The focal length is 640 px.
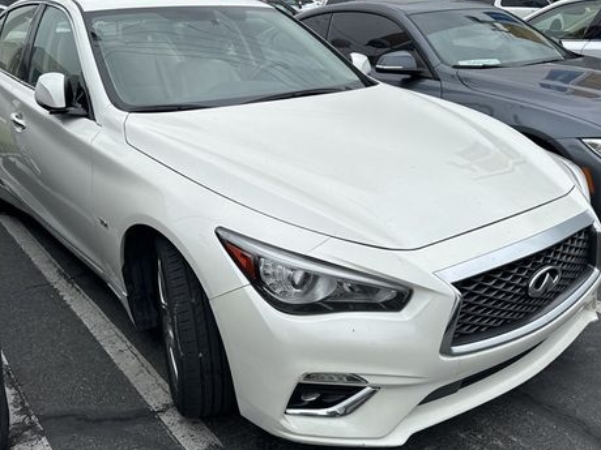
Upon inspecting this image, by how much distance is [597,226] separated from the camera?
8.45ft

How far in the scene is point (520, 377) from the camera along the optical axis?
2332 millimetres

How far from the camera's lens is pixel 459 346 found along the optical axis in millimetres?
2057

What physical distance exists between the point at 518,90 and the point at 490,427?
101 inches

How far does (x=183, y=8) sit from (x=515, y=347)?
8.20 feet

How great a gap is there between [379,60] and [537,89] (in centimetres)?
114

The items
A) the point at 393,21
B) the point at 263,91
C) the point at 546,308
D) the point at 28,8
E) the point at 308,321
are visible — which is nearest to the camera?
the point at 308,321

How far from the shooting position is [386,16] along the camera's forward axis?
525cm

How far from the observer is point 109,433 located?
249 centimetres

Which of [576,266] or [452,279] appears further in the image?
[576,266]

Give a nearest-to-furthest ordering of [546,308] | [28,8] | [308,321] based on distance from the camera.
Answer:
1. [308,321]
2. [546,308]
3. [28,8]

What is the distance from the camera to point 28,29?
3981 mm

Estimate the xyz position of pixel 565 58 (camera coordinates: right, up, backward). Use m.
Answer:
(2.15, 1.36, -5.29)

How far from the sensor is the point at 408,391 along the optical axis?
79.3 inches

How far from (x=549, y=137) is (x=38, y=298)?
3.19 meters

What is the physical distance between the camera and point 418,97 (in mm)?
3497

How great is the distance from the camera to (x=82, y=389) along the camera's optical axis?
2.78 meters

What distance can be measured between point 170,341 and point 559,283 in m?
1.49

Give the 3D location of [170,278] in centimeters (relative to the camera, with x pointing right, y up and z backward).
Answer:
(-47, -19, -229)

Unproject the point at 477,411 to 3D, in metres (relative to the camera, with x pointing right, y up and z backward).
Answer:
(0.72, -0.76, -2.62)

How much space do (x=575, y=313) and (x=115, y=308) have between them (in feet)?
7.57

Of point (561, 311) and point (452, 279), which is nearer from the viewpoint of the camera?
point (452, 279)

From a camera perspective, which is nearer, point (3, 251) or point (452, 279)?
point (452, 279)
